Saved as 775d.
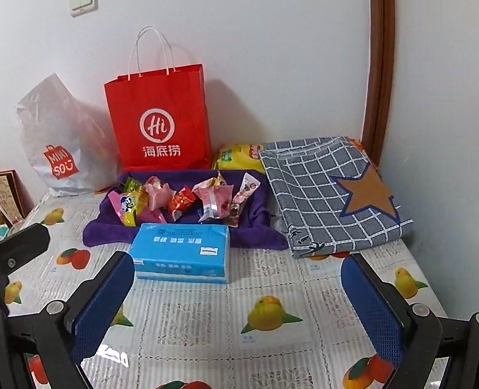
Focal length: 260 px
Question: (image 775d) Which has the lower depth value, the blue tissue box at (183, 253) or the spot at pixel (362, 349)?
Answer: the spot at pixel (362, 349)

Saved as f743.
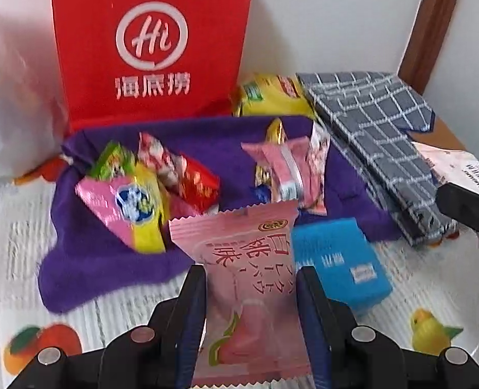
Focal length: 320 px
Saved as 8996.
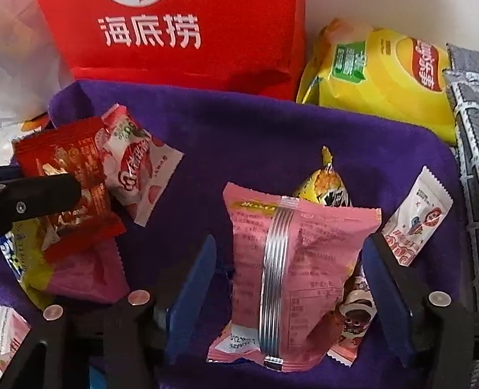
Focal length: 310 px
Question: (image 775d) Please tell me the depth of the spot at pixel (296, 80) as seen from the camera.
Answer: about 620 millimeters

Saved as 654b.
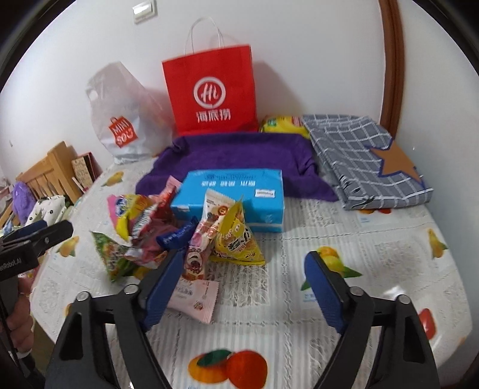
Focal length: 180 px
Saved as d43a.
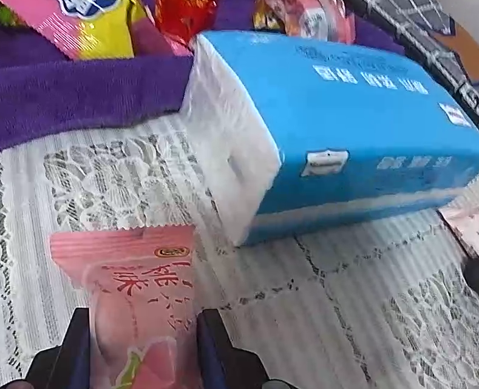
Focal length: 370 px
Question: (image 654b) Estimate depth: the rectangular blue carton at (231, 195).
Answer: about 245 millimeters

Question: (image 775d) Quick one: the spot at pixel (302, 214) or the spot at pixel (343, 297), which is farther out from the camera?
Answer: the spot at pixel (302, 214)

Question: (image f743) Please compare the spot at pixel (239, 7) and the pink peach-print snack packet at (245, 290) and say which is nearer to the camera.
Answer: the pink peach-print snack packet at (245, 290)

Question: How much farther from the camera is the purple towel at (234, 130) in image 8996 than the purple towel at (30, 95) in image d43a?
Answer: 92 millimeters

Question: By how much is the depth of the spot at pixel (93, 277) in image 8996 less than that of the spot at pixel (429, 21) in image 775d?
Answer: 165 millimeters

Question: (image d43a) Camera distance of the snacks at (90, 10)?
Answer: about 163 millimeters

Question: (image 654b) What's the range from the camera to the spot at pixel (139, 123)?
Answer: about 409 millimeters

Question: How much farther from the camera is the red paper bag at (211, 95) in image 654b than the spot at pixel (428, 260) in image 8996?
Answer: 252 millimeters

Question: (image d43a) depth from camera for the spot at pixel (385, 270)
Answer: about 171 millimeters

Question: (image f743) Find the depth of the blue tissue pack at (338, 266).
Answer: about 249 millimeters

